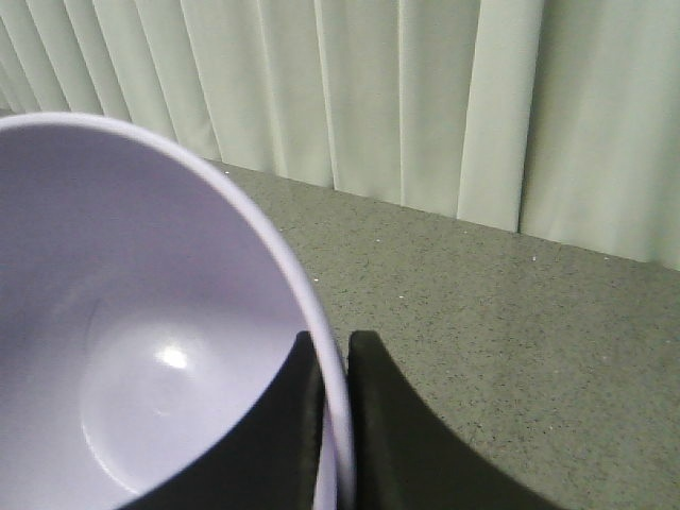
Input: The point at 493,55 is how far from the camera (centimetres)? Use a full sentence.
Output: The camera sees the point at 493,55 at a depth of 65cm.
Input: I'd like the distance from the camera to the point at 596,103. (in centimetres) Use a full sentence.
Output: In camera coordinates, the point at 596,103 has a depth of 64cm.
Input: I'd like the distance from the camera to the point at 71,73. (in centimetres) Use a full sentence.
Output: From where the picture was taken, the point at 71,73 is about 117cm away.
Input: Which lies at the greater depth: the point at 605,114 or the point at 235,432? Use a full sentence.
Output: Of the point at 605,114 and the point at 235,432, the one sitting further away is the point at 605,114.
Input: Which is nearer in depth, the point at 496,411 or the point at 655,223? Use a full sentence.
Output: Looking at the point at 496,411 and the point at 655,223, what sits nearer the lens is the point at 496,411.
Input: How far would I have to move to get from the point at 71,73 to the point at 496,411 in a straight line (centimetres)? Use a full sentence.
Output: The segment joining the point at 71,73 and the point at 496,411 has a length of 113cm.
